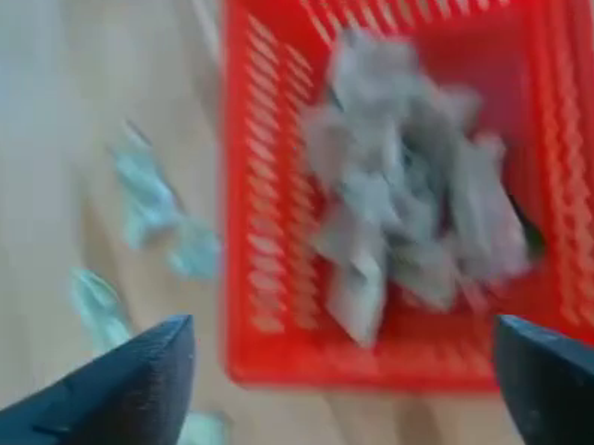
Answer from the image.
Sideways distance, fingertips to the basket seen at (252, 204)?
left by 1.2 inches
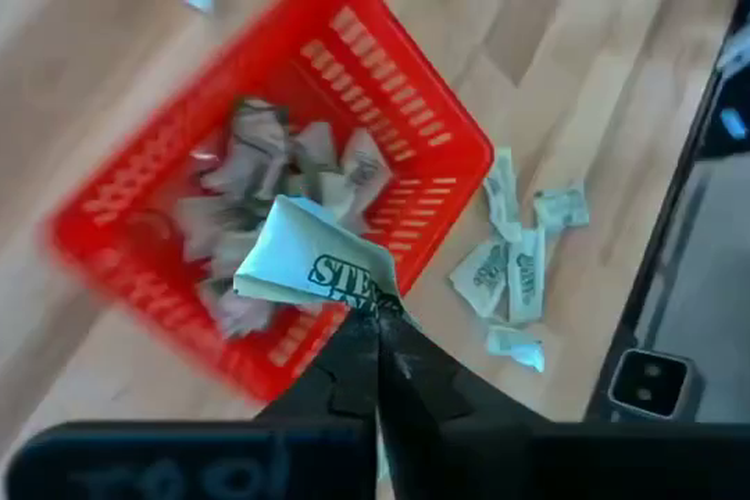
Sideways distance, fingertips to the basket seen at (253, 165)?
left by 1.8 inches
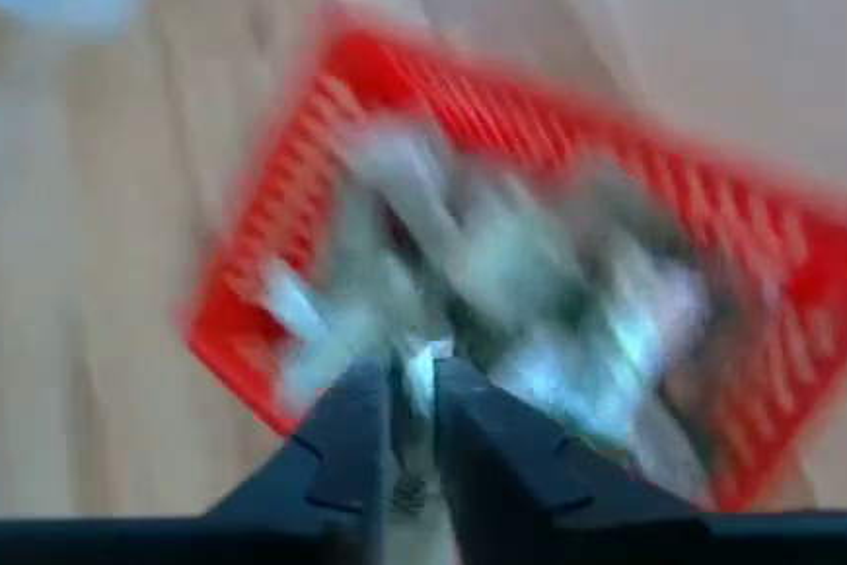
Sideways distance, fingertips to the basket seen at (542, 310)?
right by 1.5 inches
